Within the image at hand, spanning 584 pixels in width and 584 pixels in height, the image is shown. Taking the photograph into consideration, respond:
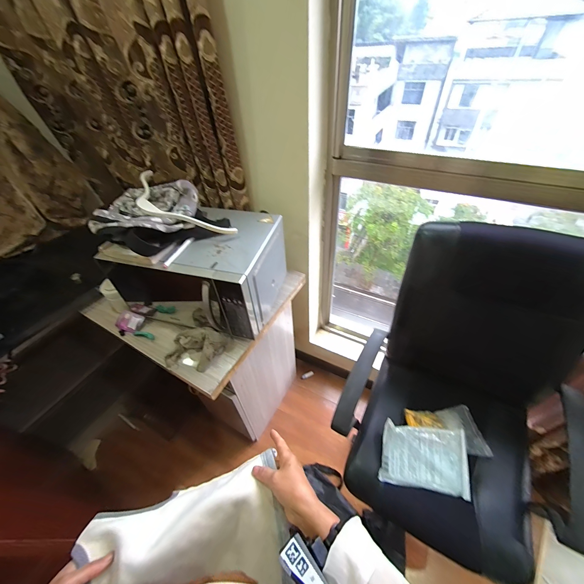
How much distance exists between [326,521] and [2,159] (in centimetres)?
151.7

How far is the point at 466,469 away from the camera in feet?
2.57

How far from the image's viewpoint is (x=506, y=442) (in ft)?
2.75

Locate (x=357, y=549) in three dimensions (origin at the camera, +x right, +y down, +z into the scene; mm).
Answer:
(80, 317, 322)

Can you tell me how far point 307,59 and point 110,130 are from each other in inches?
32.48

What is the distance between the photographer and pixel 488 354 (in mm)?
861

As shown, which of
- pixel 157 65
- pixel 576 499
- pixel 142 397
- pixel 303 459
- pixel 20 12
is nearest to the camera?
pixel 576 499

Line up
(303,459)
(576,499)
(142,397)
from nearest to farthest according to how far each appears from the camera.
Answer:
(576,499) < (303,459) < (142,397)

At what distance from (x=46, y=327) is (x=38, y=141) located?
27.96 inches

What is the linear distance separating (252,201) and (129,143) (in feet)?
1.76

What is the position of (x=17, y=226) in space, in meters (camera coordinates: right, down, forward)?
(-1.149, -0.272, 1.097)

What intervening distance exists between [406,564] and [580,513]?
0.76 meters

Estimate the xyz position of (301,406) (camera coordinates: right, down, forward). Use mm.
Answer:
(57, 670, 1533)

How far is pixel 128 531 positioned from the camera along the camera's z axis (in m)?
0.41

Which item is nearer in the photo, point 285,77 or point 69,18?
point 285,77

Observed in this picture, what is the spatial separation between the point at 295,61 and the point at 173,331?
0.85 meters

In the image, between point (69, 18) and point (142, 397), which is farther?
point (142, 397)

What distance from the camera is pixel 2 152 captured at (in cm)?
96.0

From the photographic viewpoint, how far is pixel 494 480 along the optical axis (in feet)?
2.58

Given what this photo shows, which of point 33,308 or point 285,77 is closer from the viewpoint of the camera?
point 285,77

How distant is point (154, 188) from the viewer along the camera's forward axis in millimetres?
789

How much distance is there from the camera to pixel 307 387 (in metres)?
1.59

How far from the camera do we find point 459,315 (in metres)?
0.85
